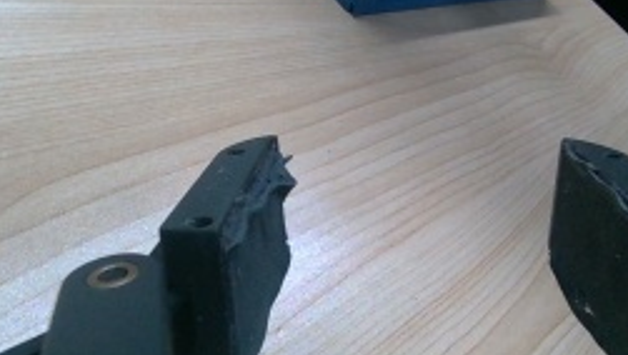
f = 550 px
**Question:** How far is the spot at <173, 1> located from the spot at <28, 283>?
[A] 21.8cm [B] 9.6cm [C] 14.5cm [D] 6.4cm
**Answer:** [C] 14.5cm

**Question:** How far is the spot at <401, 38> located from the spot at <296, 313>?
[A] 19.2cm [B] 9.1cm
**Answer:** [A] 19.2cm

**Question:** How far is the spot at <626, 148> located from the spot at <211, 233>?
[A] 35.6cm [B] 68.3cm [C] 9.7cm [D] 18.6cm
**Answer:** [A] 35.6cm

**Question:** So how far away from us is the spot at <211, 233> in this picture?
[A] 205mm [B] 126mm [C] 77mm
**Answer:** [C] 77mm

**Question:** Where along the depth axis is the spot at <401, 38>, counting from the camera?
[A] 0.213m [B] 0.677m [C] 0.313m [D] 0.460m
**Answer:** [C] 0.313m

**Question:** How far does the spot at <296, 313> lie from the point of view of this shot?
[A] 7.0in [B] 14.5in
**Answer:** [A] 7.0in

